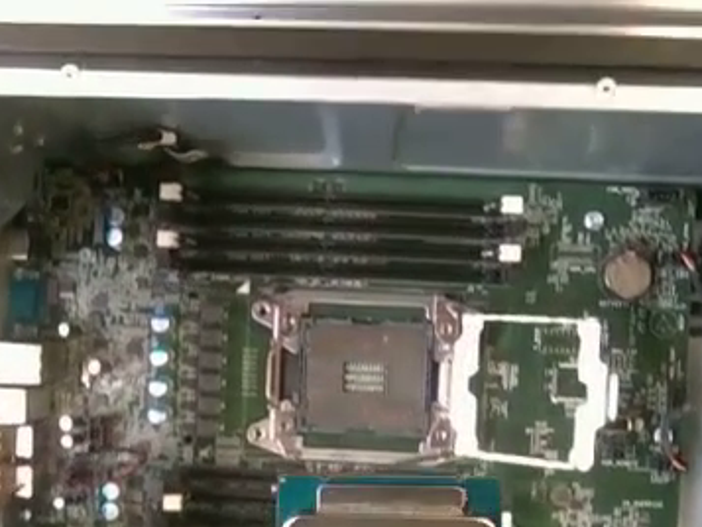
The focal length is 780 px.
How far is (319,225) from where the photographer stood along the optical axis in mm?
350

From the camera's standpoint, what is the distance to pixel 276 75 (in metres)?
0.206

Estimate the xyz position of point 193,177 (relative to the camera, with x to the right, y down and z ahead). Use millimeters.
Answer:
(-70, -38, 350)

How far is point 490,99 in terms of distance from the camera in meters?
0.206

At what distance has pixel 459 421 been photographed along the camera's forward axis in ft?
1.106

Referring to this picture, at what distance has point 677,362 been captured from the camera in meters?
0.348

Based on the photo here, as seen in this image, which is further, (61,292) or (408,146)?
(61,292)

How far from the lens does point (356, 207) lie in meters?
0.351

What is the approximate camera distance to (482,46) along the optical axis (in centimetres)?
20.5

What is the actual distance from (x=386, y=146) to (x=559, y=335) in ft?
0.387

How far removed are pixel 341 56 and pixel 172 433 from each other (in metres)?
0.207

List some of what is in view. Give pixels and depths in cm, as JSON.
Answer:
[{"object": "bare green motherboard", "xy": [561, 510], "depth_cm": 34.4}]

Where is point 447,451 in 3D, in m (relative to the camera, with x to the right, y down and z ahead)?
(0.043, 0.084, 0.343)

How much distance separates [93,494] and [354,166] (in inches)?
7.49

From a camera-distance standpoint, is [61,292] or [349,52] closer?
[349,52]

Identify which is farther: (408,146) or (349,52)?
(408,146)

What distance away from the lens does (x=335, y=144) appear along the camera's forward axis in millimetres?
308

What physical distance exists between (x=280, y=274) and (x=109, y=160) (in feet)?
0.295
